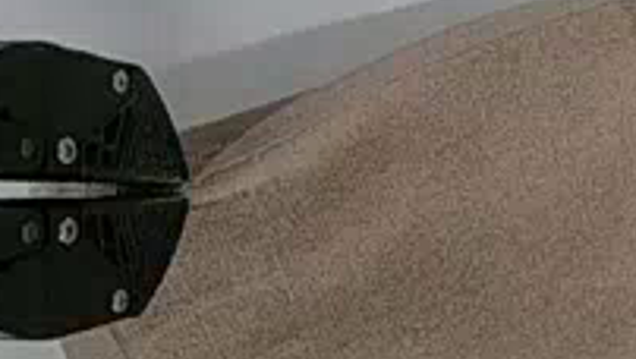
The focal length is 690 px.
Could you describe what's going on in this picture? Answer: A pair of black jaws comes in from the left, with its tips meeting at the edge of a brown, cloth-like material. The material rises and spreads across most of the view, with a few creases fanning out from where the jaws meet it. The background is plain pale grey.
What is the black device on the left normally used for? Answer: It looks like a gripper, which is normally used to grasp and move objects.
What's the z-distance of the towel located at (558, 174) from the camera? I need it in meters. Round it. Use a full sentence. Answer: In this image, the depth of the towel located at (558, 174) is roughly 0.25 m.
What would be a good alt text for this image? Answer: Black robotic jaws at the edge of a creased piece of brown fabric against a pale grey background.
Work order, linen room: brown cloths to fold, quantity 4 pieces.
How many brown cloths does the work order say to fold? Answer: The work order says to fold 4 pieces.
